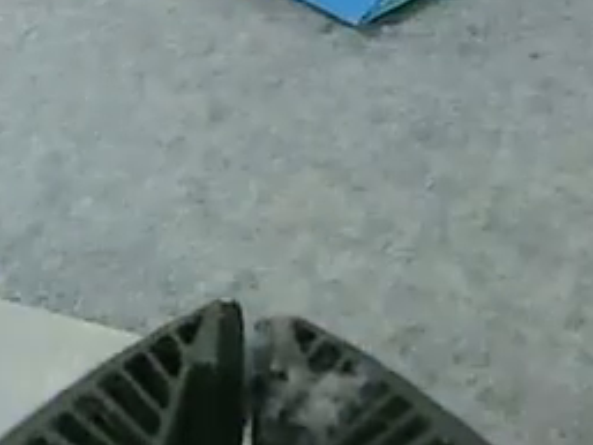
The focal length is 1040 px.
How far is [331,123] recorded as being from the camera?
0.422m

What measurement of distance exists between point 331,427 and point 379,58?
1.156 feet

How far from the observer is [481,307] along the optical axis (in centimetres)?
33.3

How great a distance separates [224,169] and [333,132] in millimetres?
46

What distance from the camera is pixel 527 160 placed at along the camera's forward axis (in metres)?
0.378

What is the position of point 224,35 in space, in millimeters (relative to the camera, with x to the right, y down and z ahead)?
(-34, -89, 491)

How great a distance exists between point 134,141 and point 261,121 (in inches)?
2.20

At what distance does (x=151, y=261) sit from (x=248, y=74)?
0.116 meters

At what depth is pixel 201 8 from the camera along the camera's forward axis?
0.516 m

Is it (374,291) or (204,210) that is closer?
(374,291)

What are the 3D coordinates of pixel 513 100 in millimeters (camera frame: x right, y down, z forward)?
(86, -48, 406)

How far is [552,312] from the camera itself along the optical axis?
1.065 feet

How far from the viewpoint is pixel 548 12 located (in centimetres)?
44.6

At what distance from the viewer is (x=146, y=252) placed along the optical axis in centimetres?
38.9

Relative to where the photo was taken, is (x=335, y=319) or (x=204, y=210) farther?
(x=204, y=210)

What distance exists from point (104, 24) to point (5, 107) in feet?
0.231

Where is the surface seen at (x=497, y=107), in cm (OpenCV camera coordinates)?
(7.9, -4.5, 40.6)

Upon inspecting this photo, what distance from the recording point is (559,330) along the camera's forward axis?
320 mm

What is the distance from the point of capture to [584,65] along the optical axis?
0.412 meters

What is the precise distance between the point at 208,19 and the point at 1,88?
0.345 feet

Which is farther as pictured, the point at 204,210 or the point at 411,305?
the point at 204,210
